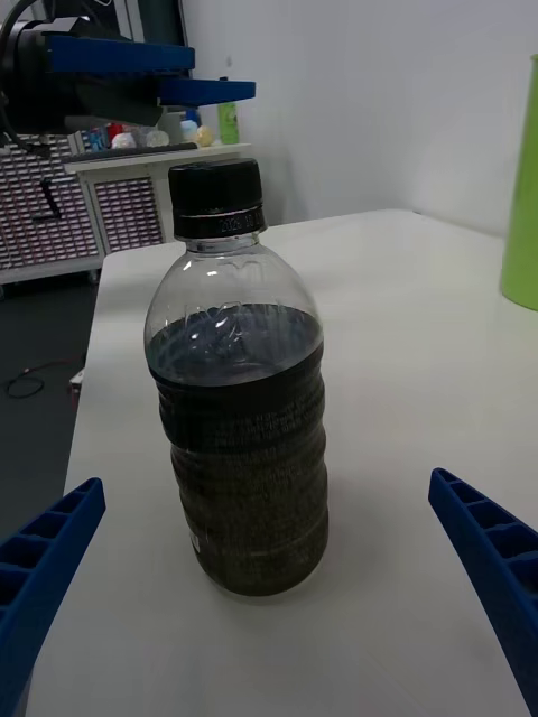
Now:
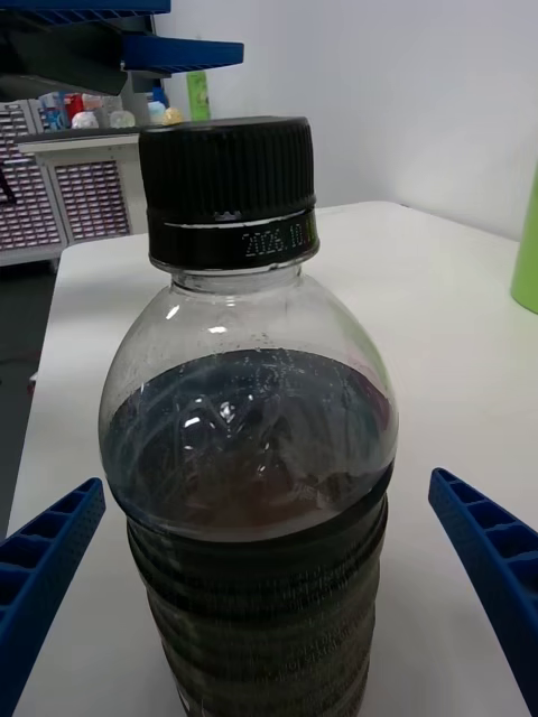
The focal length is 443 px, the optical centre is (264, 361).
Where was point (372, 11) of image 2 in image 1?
[383, 36]
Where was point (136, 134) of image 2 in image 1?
[169, 153]
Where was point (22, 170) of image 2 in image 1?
[65, 188]
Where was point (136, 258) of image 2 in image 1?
[168, 263]
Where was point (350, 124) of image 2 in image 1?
[365, 138]
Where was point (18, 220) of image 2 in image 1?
[60, 234]
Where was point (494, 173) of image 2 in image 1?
[493, 180]
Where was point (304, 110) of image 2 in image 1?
[324, 125]
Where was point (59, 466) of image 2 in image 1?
[108, 418]
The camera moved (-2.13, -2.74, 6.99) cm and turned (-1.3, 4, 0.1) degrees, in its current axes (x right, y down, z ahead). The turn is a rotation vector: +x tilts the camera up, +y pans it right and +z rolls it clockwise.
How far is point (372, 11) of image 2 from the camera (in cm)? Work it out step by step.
Match in image 1: (383, 36)
Lens distortion: too large to triangulate
Depth by eye ≈ 77.7 cm
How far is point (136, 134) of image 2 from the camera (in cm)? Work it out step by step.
Match in image 1: (169, 153)
Lens distortion: small
Without the rotation = (169, 153) rotated by (1.3, -4, -0.1) degrees = (134, 137)
Shift in y = 137 - 134 = 3 px, too small to triangulate
Depth by eye ≈ 132.5 cm
